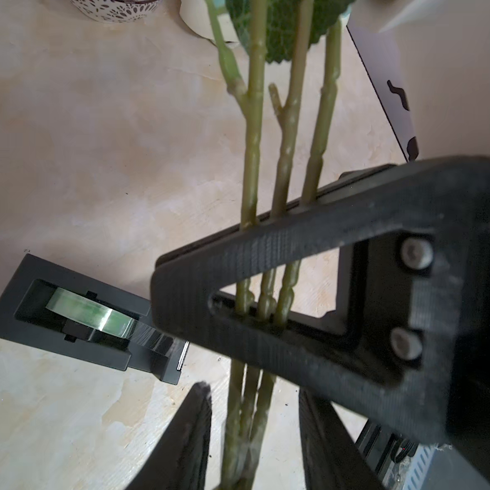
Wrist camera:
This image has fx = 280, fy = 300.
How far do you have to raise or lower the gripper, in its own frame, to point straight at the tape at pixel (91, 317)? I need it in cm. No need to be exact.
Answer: 2 down
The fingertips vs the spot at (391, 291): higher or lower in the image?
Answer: lower
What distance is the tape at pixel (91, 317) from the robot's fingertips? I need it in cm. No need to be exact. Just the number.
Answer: 11
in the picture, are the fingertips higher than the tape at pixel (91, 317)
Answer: no
